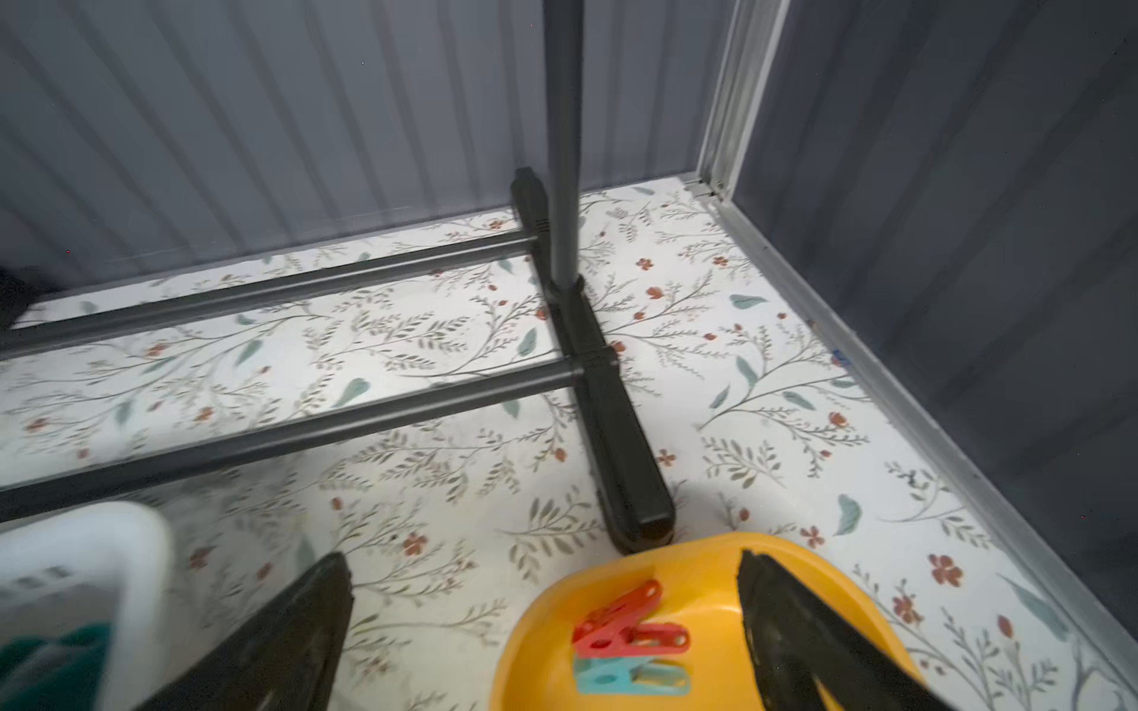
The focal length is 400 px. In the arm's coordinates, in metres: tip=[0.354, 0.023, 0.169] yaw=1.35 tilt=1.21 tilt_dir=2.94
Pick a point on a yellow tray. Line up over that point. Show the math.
Yellow tray: pixel (696, 566)
Where the gripper would land: (568, 663)
Error right in the picture ≈ 0.063 m
Error up in the picture ≈ 0.033 m
Picture right, in the arm's axes = (cos(yaw), sin(yaw)) = (cos(1.35), sin(1.35)) = (0.219, 0.976)
Picture up, in the arm's axes = (-sin(yaw), cos(yaw)) = (-0.976, 0.219)
Move = error right × picture right + error up × picture up = 0.063 × (0.219, 0.976) + 0.033 × (-0.976, 0.219) = (-0.018, 0.069) m
Goal = tip + move = (0.354, 0.023) + (-0.018, 0.069) = (0.336, 0.092) m
Length of the move = √((-0.018)² + 0.069²) = 0.071 m
Lined up already (within 0.02 m)? 0.071 ≥ 0.02, so no
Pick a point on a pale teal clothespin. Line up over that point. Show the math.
Pale teal clothespin: pixel (622, 673)
Where the gripper would land: (568, 663)
Error right in the picture ≈ 0.026 m
Error up in the picture ≈ -0.003 m
Picture right, in the arm's axes = (cos(yaw), sin(yaw)) = (cos(1.35), sin(1.35)) = (0.219, 0.976)
Picture up, in the arm's axes = (-sin(yaw), cos(yaw)) = (-0.976, 0.219)
Move = error right × picture right + error up × picture up = 0.026 × (0.219, 0.976) + (-0.003) × (-0.976, 0.219) = (0.009, 0.025) m
Goal = tip + move = (0.354, 0.023) + (0.009, 0.025) = (0.363, 0.048) m
Length of the move = √(0.009² + 0.025²) = 0.027 m
Lined up already (within 0.02 m)? 0.027 ≥ 0.02, so no
